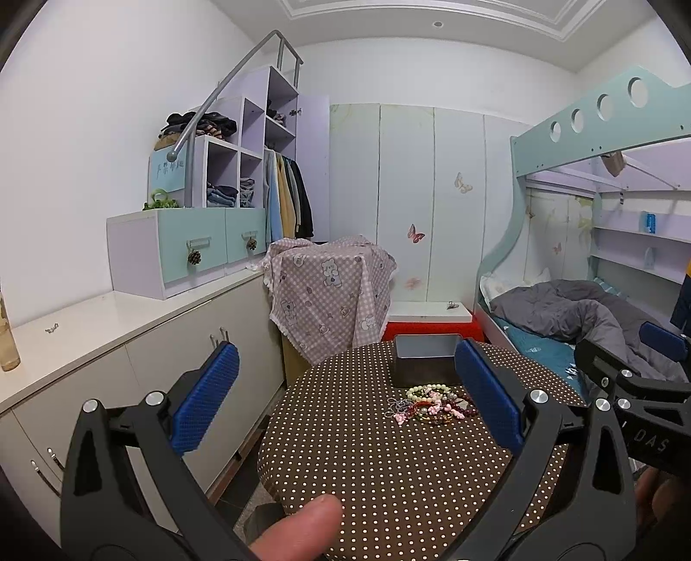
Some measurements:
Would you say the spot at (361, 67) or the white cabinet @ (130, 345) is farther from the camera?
spot at (361, 67)
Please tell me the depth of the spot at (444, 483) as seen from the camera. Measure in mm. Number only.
224
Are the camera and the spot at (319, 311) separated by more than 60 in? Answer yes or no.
No.
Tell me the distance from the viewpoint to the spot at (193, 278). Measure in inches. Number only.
33.0
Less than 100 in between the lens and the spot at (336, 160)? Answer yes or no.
Yes.
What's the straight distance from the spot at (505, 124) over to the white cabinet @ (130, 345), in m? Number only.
2.386
